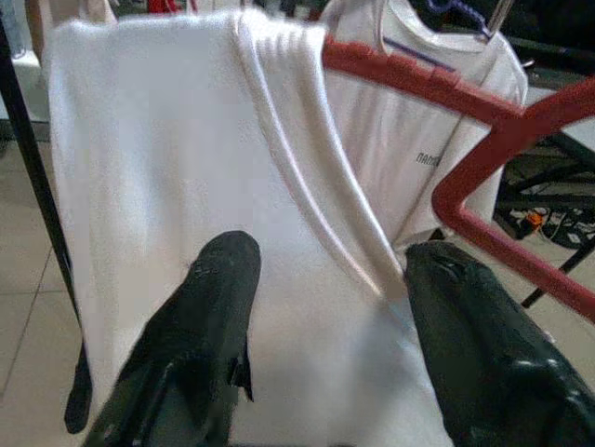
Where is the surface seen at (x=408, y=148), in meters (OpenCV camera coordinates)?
(0.187, -0.130, 0.651)

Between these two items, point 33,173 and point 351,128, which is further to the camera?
point 351,128

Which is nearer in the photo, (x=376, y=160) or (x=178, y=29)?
(x=178, y=29)

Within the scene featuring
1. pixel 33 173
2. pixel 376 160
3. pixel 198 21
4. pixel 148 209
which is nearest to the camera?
pixel 198 21

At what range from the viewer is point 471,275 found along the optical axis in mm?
73

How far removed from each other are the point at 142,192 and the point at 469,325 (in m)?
0.103

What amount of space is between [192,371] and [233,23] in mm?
81

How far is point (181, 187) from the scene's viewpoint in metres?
0.119

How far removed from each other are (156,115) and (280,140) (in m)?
0.042

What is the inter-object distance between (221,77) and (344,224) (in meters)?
0.053

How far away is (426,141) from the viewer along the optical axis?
2.074ft

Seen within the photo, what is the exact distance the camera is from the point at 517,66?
520 millimetres

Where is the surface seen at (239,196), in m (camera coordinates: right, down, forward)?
(-0.018, -0.008, 0.112)

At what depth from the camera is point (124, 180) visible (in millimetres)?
122

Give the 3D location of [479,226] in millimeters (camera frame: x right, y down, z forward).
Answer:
(46, 1, 97)

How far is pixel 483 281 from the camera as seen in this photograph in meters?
0.071

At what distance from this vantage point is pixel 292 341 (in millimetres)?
110

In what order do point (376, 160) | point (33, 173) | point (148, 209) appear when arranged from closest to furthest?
point (148, 209), point (33, 173), point (376, 160)

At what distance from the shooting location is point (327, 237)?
10.3 cm

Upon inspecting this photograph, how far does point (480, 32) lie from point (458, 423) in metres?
0.623

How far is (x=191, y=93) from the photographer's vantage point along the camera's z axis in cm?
10.9

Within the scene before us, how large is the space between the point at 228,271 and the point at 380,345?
52 millimetres

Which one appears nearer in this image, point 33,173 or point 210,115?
point 210,115
